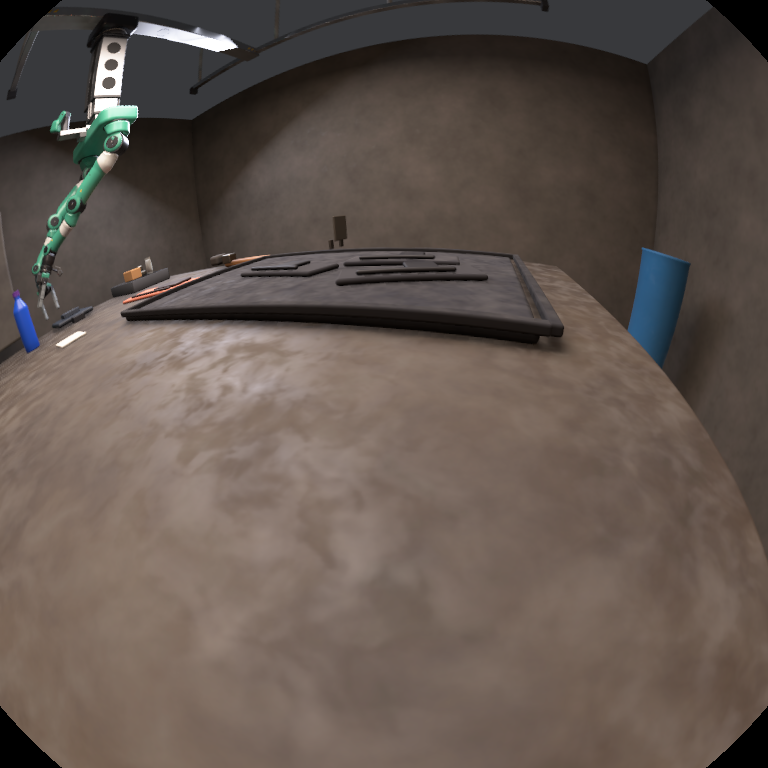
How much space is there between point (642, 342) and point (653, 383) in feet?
4.131

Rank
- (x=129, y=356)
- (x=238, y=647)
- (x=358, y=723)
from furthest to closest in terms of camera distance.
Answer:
(x=129, y=356), (x=238, y=647), (x=358, y=723)

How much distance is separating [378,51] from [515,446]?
2.764 metres

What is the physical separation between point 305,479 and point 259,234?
2925mm

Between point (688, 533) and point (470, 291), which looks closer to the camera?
point (688, 533)

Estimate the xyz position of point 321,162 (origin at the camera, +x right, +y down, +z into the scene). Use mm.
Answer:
(-498, -1766, 1924)

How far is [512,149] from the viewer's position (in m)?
1.476

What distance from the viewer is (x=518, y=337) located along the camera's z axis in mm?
293

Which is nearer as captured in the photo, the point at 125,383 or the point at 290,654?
the point at 290,654

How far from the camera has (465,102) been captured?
1.380 metres

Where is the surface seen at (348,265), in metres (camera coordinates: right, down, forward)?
(-0.080, -0.266, 0.641)

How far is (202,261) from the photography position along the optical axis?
274.5 centimetres

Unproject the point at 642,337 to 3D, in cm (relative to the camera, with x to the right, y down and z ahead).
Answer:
(120.3, -21.6, 103.3)

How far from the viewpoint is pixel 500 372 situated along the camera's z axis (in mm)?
250

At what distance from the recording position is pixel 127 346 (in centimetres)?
38.9

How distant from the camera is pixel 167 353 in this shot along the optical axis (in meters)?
0.337

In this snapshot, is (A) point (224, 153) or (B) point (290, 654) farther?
(A) point (224, 153)

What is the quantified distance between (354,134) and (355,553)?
2.549 meters

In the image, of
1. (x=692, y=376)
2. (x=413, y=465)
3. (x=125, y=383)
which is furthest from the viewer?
(x=692, y=376)

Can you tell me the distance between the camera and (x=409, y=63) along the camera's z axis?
1.290 m

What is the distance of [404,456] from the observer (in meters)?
0.173

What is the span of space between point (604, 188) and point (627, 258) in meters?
0.529

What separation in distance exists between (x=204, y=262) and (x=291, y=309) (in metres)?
3.310
